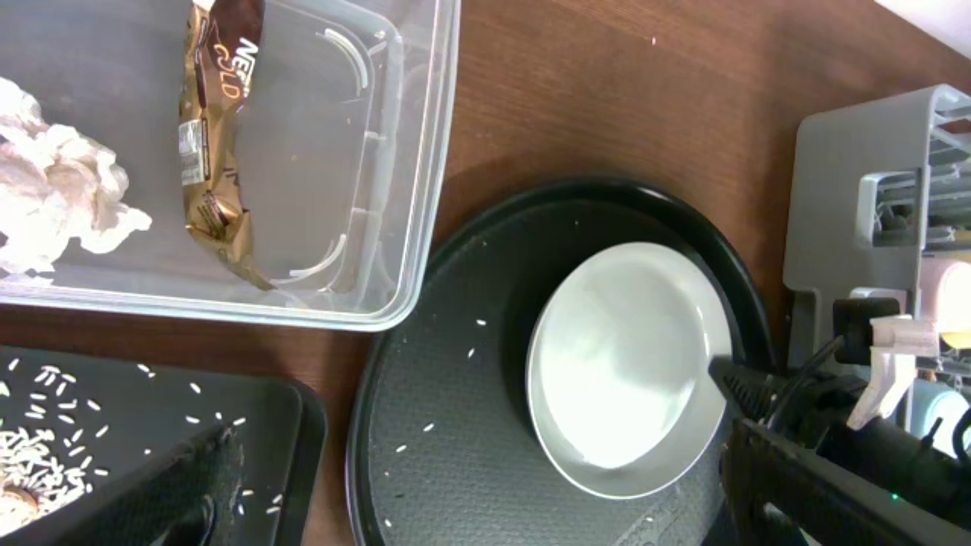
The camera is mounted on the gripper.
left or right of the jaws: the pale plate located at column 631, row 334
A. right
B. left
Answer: A
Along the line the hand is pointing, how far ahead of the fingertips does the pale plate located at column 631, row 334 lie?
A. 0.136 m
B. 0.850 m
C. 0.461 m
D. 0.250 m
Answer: D
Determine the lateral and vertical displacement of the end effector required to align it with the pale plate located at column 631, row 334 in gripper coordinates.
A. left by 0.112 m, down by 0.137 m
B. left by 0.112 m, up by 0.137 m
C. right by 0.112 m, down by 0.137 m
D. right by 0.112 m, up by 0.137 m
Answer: C
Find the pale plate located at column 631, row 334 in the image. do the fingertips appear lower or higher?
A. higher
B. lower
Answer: B
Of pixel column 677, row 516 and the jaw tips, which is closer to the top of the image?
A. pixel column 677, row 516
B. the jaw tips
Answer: B
